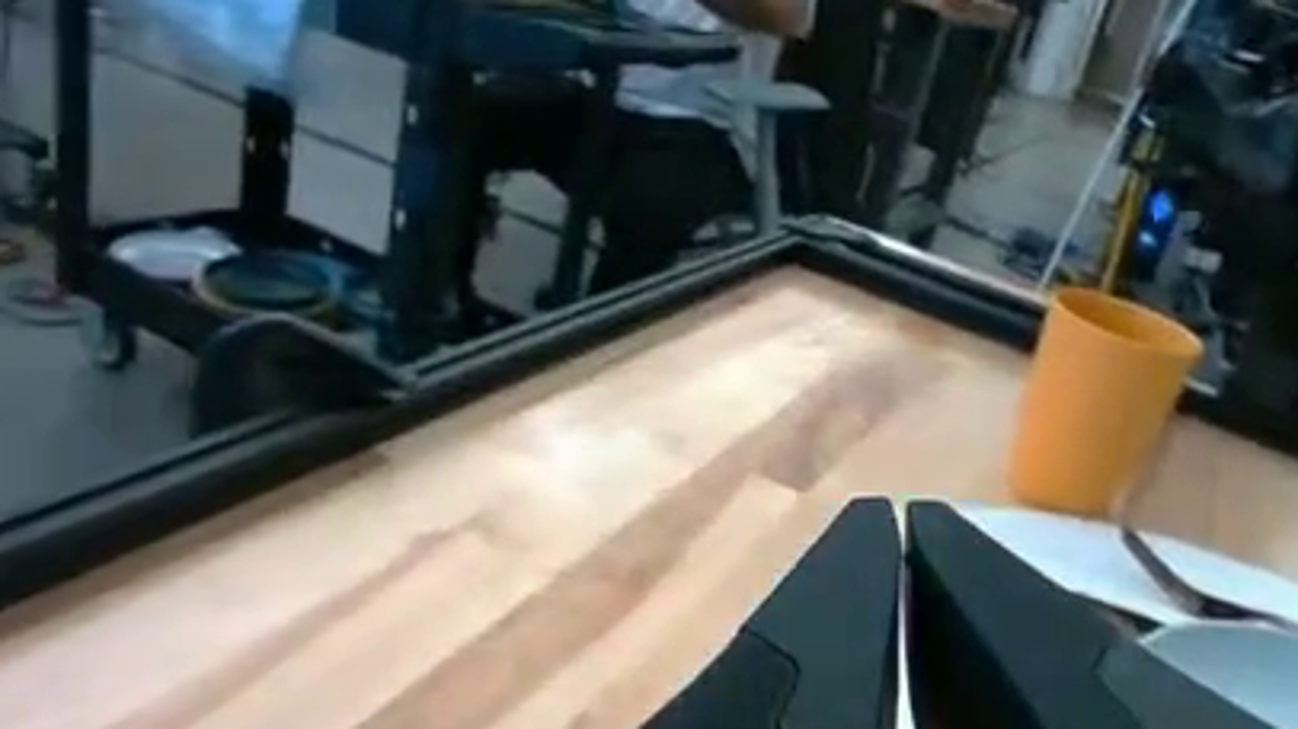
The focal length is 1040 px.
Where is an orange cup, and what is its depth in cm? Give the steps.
Position in the image: (1110, 362)
Edges: (1027, 384), (1162, 433)
Size in the image = sqrt((1162 - 1027)^2 + (433 - 384)^2) = 144 px
True size: about 7.1 cm
Depth = focal length * true size / size in the image = 1040 * 7.1 / 144 = 51.3 cm
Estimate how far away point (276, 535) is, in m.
0.320
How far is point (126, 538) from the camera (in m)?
0.304
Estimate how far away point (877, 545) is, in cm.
9.2
